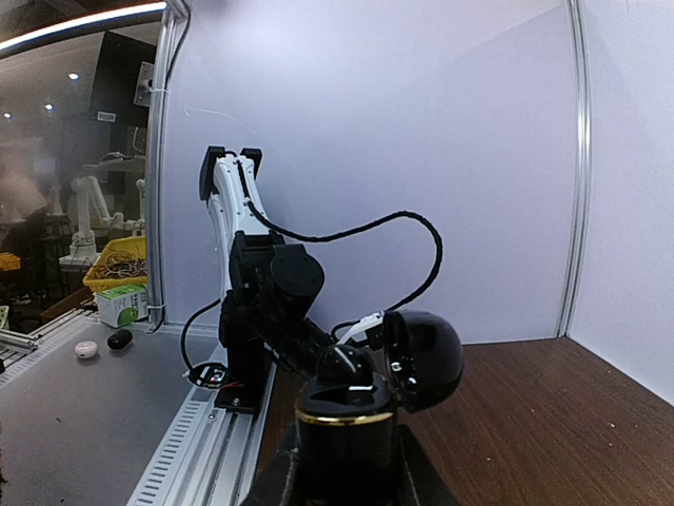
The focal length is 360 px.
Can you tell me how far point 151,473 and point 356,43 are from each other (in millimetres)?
831

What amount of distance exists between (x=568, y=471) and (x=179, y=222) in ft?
2.685

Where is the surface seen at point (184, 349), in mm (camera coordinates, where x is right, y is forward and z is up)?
(-309, 638, -193)

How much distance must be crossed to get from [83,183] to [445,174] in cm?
124.1

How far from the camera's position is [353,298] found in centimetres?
76.2

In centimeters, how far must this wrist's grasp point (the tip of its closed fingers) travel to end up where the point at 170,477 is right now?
36.1

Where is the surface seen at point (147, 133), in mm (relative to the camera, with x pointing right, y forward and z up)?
(-421, 668, 255)

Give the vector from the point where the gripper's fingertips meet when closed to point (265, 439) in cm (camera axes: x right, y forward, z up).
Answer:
(-10.1, 32.4, -19.1)

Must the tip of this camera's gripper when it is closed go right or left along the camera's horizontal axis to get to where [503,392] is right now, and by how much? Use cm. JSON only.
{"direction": "right", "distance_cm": 27.7}

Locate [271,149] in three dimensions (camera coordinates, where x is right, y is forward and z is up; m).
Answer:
(-0.146, 0.706, 0.209)

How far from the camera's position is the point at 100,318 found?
0.706 metres

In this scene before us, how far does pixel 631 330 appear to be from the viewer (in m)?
0.578

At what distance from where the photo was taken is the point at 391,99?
707 millimetres

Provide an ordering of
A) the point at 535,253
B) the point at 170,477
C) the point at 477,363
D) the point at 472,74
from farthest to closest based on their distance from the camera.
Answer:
the point at 535,253 → the point at 472,74 → the point at 477,363 → the point at 170,477

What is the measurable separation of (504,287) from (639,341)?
1.148 ft

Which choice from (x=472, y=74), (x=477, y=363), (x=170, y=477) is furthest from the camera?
(x=472, y=74)

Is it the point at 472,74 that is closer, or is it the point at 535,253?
the point at 472,74

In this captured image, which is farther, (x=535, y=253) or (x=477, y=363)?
(x=535, y=253)

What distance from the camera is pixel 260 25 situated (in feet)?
2.165

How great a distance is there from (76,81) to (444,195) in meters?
3.511

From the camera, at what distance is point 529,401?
1.657 ft

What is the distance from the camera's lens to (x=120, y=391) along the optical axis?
463 mm

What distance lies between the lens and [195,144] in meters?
0.692

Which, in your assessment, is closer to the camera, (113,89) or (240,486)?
(240,486)

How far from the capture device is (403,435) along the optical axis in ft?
0.284

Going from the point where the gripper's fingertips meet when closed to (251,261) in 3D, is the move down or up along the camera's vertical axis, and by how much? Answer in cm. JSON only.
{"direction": "up", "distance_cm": 4.2}

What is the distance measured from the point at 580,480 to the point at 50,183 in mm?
3441
